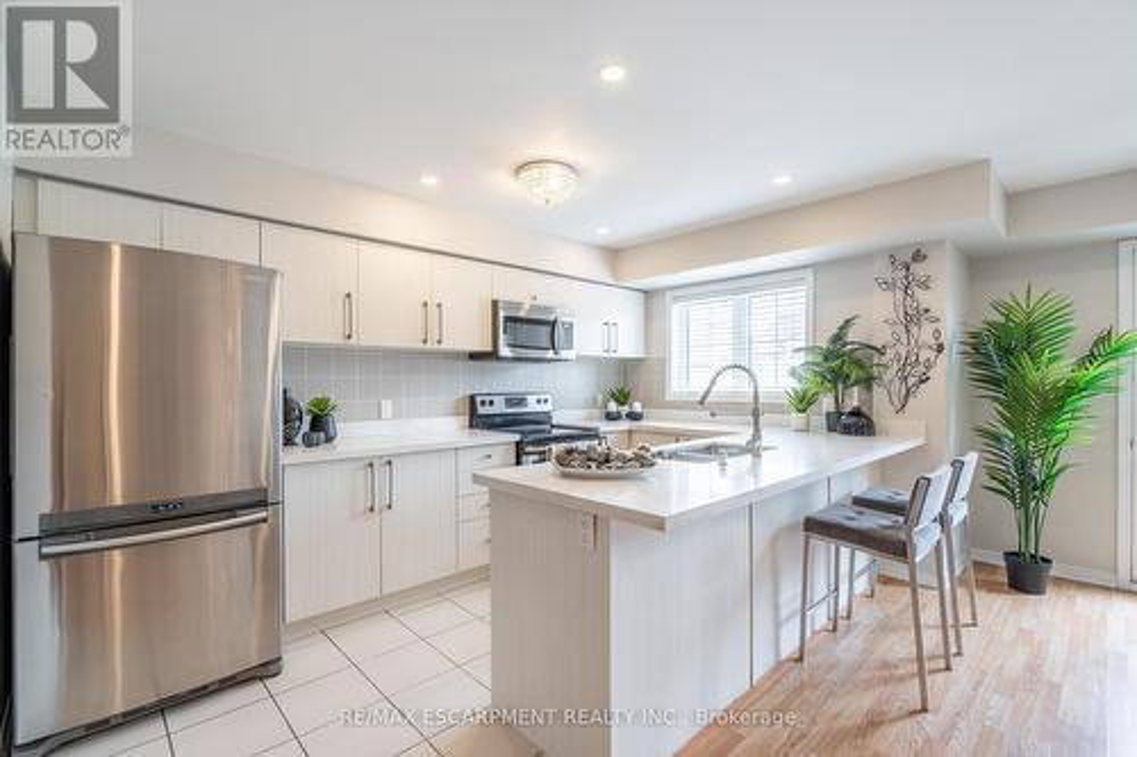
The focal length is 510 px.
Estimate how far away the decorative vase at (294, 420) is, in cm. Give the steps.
Edges: (288, 388), (288, 446)
Actual size ≈ 32.2 cm
Apparent size = 446 − 388 = 58 px
Depth = focal length × actual size / apparent size = 510 × 32.2 / 58 = 283.1 cm
